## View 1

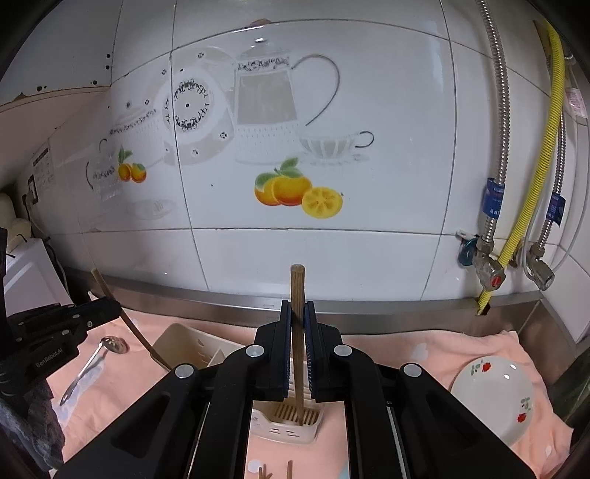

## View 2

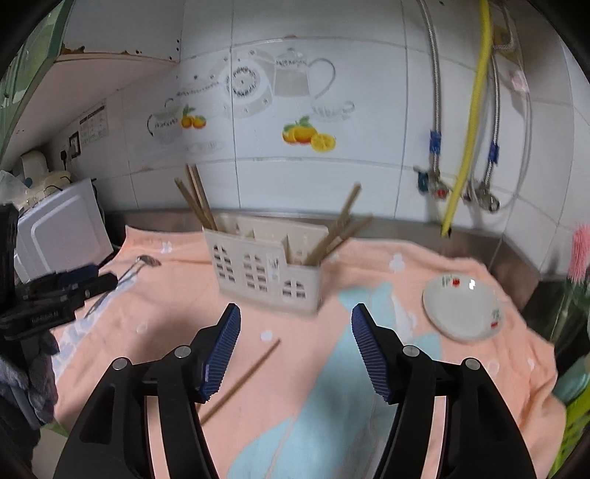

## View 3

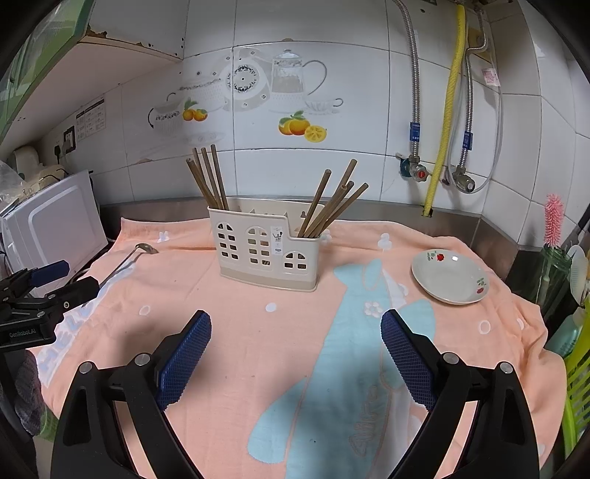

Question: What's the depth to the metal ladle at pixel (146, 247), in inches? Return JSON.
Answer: {"result_in": 18.4}

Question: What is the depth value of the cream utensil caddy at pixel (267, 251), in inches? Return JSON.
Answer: {"result_in": 14.6}

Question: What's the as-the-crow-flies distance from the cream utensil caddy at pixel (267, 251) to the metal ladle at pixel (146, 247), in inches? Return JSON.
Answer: {"result_in": 13.0}

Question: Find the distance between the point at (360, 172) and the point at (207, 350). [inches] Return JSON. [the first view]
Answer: {"result_in": 10.9}

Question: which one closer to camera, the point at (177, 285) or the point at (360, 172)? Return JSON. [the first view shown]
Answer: {"result": "point at (360, 172)"}

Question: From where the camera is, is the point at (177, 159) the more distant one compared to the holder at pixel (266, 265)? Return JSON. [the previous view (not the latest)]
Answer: {"result": true}

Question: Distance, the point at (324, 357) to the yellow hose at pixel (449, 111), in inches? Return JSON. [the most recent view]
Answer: {"result_in": 20.0}

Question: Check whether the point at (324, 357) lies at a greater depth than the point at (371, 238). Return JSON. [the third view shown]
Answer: {"result": false}

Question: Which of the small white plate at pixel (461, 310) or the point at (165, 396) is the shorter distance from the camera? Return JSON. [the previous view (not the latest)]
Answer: {"result": "point at (165, 396)"}

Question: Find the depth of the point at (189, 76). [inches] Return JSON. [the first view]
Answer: {"result_in": 7.3}

